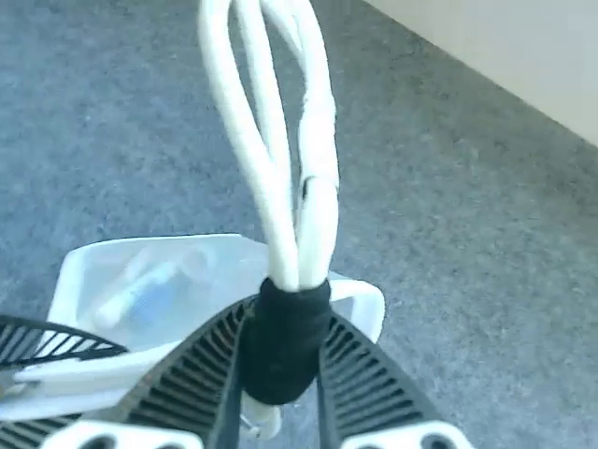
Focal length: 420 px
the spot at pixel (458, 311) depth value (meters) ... 0.339
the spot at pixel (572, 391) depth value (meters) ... 0.318
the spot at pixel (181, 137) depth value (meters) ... 0.396
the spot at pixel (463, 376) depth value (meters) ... 0.317
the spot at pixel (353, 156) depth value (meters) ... 0.398
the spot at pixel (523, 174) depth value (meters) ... 0.403
